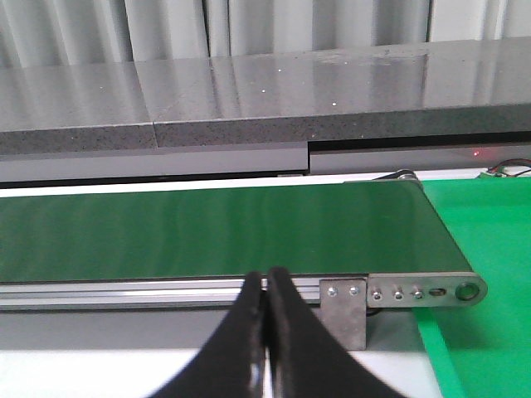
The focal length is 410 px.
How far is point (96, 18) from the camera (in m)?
1.18
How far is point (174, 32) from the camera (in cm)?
116.5
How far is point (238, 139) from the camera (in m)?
0.59
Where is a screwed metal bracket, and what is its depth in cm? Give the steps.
Location: (343, 296)
Edges: (321, 314), (365, 314)
Apparent size = 365 - 321 = 44 px
Actual size: about 3.2 cm
Depth = focal length * actual size / apparent size = 410 * 3.2 / 44 = 29.8 cm
